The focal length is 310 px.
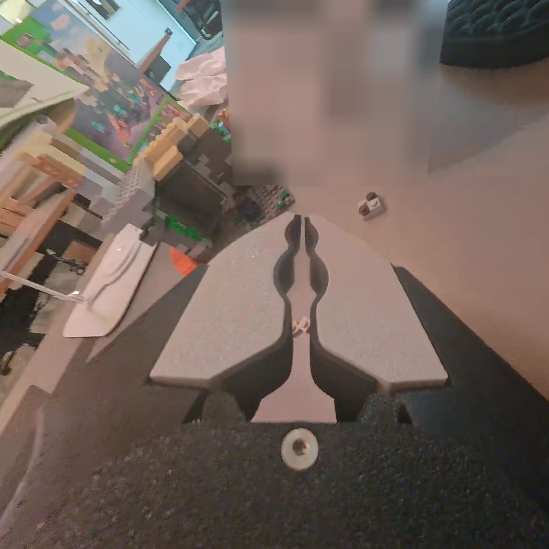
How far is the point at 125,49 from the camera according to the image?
4.625m

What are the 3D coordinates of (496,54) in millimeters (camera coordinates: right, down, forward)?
(155, -154, 180)

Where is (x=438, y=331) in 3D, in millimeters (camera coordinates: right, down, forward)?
(41, 13, 73)

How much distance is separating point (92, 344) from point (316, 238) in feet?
1.282

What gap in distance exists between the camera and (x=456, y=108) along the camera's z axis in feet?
0.644

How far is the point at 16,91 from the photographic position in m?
0.362

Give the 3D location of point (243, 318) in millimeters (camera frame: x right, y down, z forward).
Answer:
(-7, 10, 80)

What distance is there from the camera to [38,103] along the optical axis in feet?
1.186

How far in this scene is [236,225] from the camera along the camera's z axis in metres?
0.310

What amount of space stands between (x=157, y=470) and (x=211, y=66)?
65.0 cm

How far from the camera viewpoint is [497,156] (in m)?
0.162

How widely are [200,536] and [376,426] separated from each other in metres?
0.030

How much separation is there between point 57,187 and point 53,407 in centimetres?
175.0

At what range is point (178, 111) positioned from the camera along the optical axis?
24.27 inches

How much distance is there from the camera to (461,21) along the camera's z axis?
0.663 feet

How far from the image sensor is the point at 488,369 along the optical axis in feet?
0.211
